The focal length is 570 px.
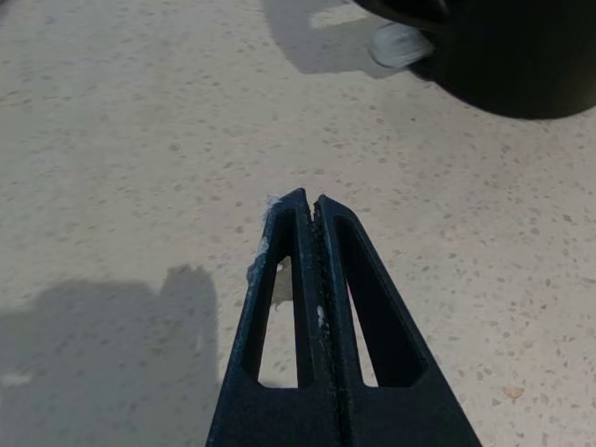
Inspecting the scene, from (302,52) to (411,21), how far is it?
0.08 meters

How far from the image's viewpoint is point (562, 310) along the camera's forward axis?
27.5 centimetres

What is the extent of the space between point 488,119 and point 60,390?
0.26 meters

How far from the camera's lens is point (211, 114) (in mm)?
303

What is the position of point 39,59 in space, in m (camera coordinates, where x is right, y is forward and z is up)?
(-0.146, 0.306, 0.092)

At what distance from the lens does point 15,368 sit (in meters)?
0.24

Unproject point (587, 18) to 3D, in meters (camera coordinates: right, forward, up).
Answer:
(0.126, 0.258, 0.090)

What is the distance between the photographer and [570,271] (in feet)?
0.93

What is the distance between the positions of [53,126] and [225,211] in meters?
0.10

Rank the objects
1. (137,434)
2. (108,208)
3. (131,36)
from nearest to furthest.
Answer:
(137,434) < (108,208) < (131,36)

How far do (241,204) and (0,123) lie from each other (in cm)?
13.6

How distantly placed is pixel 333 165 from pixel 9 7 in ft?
0.69

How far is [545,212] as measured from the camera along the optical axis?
296mm

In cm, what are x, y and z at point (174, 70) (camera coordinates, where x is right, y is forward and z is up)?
(-7.0, 31.2, 8.5)

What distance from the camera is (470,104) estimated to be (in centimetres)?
32.0

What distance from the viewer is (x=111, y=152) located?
28.8 cm

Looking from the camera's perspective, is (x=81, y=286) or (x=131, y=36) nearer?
(x=81, y=286)

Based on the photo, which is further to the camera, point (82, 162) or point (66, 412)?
point (82, 162)

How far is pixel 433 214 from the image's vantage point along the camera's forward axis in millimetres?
290

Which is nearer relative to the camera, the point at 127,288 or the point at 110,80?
the point at 127,288

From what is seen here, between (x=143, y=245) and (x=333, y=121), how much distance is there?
12.1 centimetres

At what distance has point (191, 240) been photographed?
272 mm

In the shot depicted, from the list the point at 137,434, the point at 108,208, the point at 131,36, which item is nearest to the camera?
the point at 137,434
